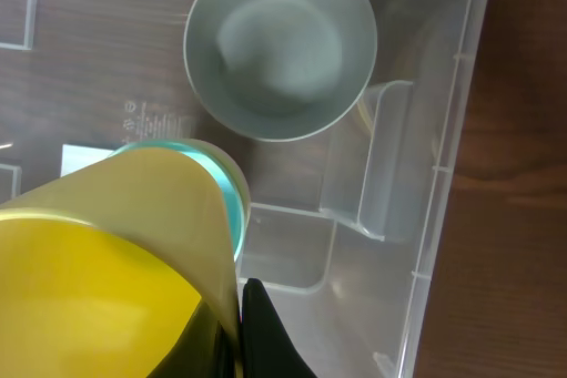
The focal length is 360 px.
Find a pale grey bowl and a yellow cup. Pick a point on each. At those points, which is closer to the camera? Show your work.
Pale grey bowl: at (281, 36), depth ≈ 26.8 cm
Yellow cup: at (9, 293), depth ≈ 10.9 cm
Compare the depths: 10.9 < 26.8
Closer: yellow cup
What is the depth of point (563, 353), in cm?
29.6
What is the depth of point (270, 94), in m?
0.28
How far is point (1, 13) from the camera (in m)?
0.31
